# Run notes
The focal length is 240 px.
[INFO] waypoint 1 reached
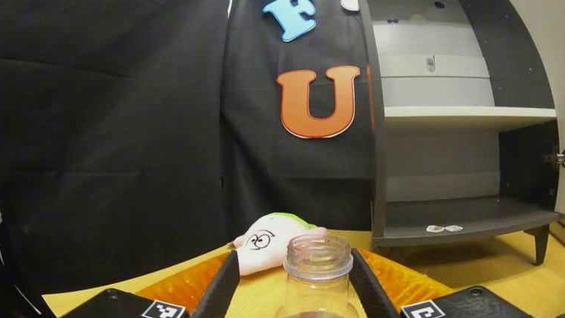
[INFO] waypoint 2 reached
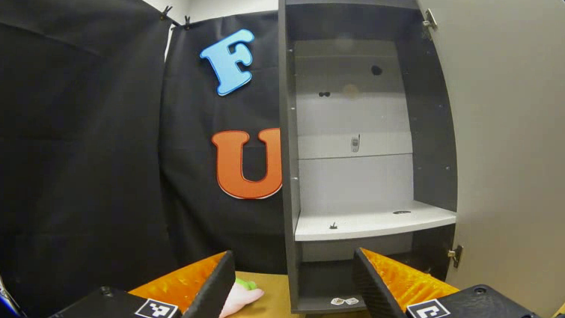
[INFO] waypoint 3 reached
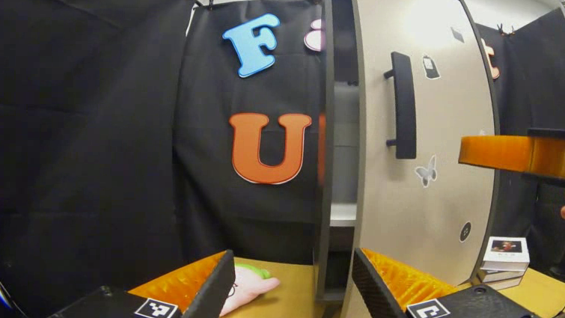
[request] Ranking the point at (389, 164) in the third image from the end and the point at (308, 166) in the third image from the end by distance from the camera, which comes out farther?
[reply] The point at (308, 166) in the third image from the end
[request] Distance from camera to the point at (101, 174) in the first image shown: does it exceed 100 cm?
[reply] No
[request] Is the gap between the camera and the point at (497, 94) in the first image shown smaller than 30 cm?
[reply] No
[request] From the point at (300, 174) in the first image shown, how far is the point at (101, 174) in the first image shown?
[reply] ~71.4 cm
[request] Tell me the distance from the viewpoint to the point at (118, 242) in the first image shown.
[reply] ~65.6 cm
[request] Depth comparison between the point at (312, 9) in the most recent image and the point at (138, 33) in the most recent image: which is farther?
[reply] The point at (312, 9) in the most recent image
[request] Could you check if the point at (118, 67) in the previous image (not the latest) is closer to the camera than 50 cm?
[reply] No
